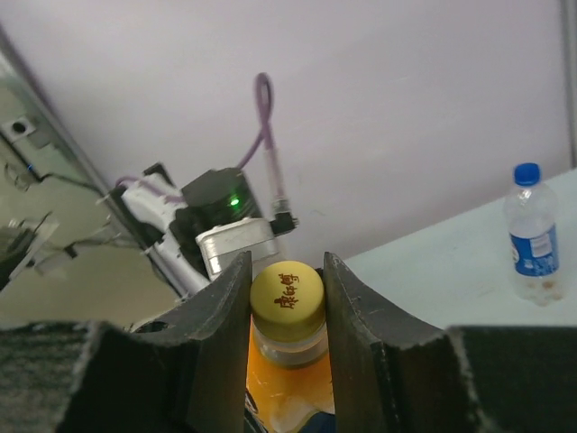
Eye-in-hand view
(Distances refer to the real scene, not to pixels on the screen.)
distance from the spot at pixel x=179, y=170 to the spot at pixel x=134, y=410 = 81 cm
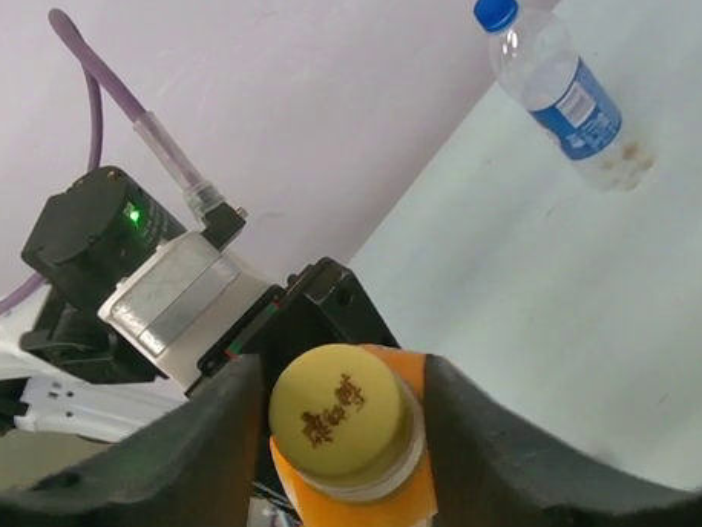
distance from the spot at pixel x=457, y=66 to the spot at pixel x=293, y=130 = 25 cm
